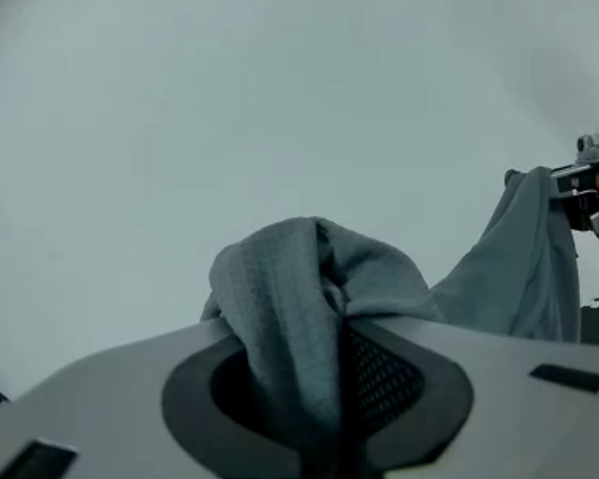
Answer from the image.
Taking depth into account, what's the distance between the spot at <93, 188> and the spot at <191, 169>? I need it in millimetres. The real-world distance between the spot at <93, 188> and the spot at <191, 169> is approximately 313 mm.
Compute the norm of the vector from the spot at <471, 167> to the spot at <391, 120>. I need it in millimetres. Straight-line distance, the spot at <471, 167> to the spot at <391, 120>: 221 mm.
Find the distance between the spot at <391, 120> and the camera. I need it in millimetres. The spot at <391, 120> has a depth from the camera of 452 mm.
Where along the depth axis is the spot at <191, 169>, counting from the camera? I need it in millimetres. The spot at <191, 169> appears at a camera distance of 503 mm.
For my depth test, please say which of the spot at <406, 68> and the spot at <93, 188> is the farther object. Of the spot at <406, 68> and the spot at <93, 188>, the one farther from the camera is the spot at <93, 188>.
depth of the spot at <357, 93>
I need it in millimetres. From the lens, the spot at <357, 93> is about 440 mm away.
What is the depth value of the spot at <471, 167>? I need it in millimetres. From the lens, the spot at <471, 167> is about 466 mm away.
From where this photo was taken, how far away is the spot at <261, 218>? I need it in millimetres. Seen from the camera, the spot at <261, 218> lies at a depth of 525 mm.
